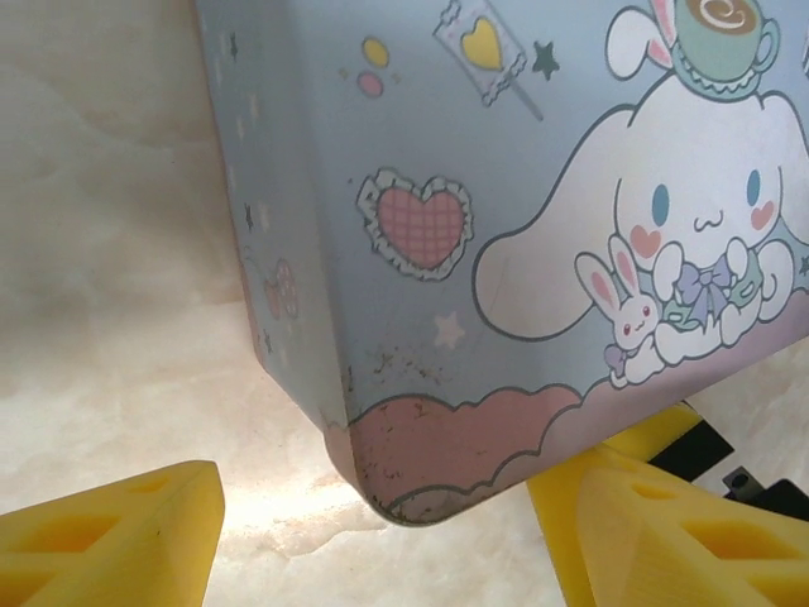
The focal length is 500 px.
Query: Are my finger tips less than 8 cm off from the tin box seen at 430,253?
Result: Yes
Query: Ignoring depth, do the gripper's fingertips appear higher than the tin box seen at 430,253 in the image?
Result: No
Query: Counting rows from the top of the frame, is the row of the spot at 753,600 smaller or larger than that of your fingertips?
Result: Larger
